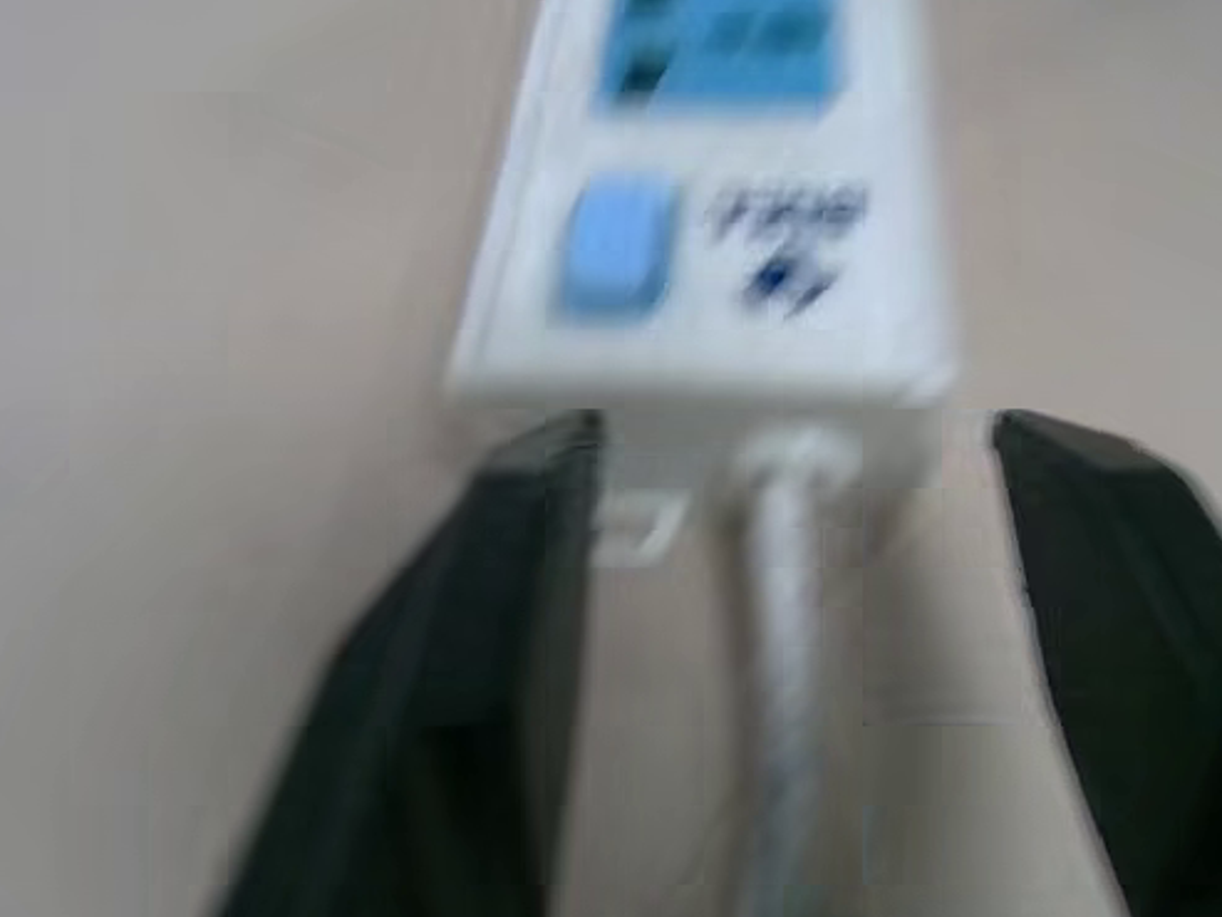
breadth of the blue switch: 1.4 centimeters
